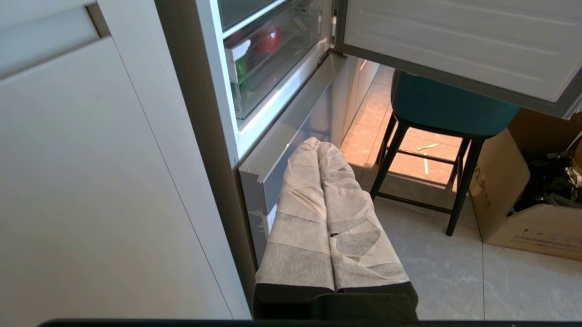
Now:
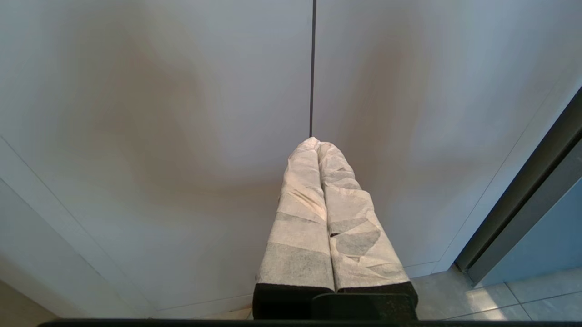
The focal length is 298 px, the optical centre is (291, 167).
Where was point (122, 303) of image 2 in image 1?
out of view
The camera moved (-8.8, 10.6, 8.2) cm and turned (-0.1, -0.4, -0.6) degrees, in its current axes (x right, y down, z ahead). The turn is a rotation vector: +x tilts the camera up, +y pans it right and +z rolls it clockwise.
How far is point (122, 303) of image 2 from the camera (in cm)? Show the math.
In image 1: out of view, so can't triangulate
Estimated depth ≈ 84.9 cm
